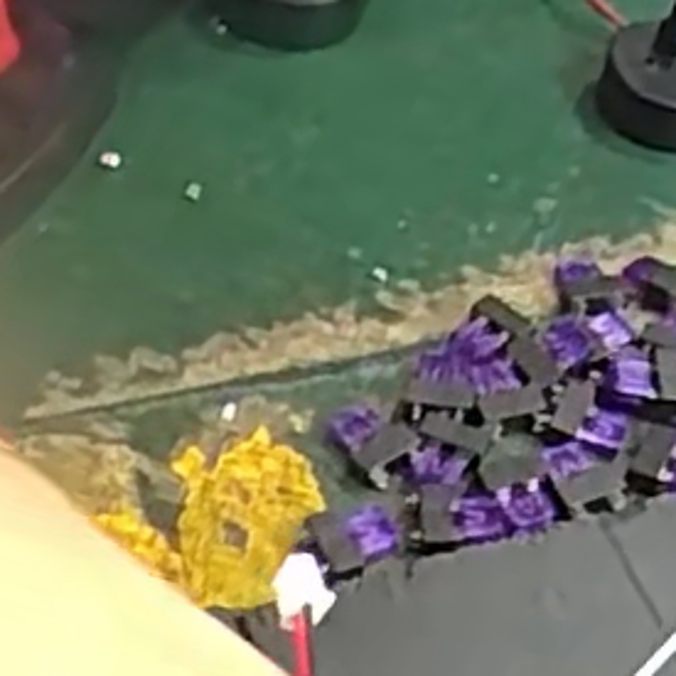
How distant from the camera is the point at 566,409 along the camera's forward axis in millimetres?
350

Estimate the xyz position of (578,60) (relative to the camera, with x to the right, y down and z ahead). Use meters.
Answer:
(0.074, -0.085, 0.458)

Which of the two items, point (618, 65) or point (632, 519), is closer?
point (632, 519)

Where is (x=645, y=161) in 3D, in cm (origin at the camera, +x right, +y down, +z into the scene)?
(8.9, -5.1, 42.7)

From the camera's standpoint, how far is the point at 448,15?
1.599 feet

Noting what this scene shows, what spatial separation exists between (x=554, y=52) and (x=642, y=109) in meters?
0.042

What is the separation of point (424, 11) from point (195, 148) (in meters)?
0.108

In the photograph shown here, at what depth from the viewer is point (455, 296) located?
38.3cm

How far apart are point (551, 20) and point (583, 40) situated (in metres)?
0.017

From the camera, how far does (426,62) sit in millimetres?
457

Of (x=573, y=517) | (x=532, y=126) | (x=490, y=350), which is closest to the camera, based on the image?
(x=573, y=517)

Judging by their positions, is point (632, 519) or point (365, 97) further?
point (365, 97)

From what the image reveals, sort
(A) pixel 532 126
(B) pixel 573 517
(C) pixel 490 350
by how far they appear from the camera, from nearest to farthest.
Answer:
(B) pixel 573 517
(C) pixel 490 350
(A) pixel 532 126

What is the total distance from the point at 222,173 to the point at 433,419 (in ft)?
0.354

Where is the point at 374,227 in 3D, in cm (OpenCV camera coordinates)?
(1.0, -3.0, 40.4)

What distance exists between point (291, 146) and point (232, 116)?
2.2 cm

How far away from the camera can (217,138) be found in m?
0.425

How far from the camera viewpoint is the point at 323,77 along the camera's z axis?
447 mm

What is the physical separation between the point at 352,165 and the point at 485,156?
38 mm

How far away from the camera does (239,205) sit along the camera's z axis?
1.345ft

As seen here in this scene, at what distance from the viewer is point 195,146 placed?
0.423m

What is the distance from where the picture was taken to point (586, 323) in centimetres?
36.8

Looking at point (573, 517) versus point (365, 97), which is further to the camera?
point (365, 97)
